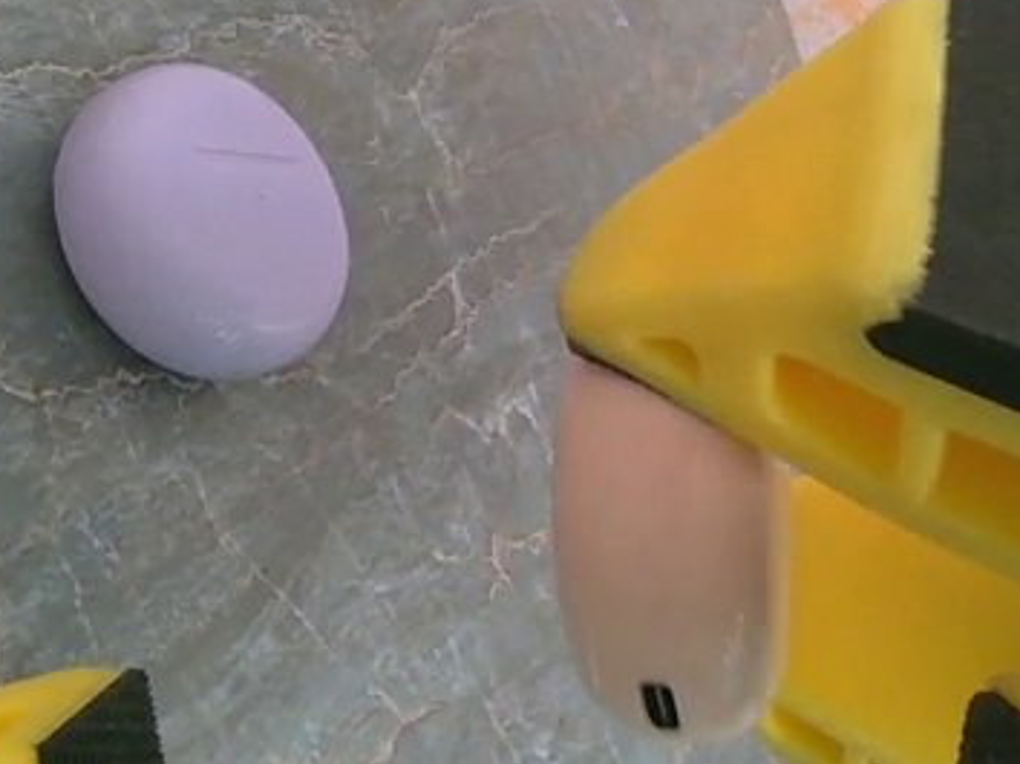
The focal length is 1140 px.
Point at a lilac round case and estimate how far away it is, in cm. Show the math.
Pixel: (203, 229)
Endpoints: (130, 80), (274, 368)
Apparent span = √((274 − 130)² + (368 − 80)²) = 322 px
Real span ≈ 4.7 cm
Depth = focal length × real span / apparent span = 1140 × 4.7 / 322 = 16.6 cm
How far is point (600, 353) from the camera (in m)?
0.099
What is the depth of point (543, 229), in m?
0.288
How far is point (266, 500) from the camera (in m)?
0.182
